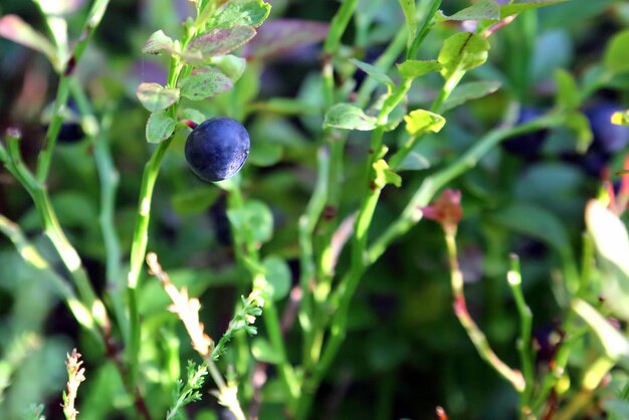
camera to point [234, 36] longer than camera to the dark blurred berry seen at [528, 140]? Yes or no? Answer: No
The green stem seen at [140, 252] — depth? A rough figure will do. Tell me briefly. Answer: Somewhere near 14 cm.
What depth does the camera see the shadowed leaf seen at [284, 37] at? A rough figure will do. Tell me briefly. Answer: Maybe 18 cm.
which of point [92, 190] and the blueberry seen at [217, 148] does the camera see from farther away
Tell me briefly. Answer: Farther: point [92, 190]
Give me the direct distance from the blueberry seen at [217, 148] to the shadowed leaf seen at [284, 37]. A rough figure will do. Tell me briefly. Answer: 6 cm or so.
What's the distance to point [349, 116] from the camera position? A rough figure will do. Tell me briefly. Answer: About 14 cm.
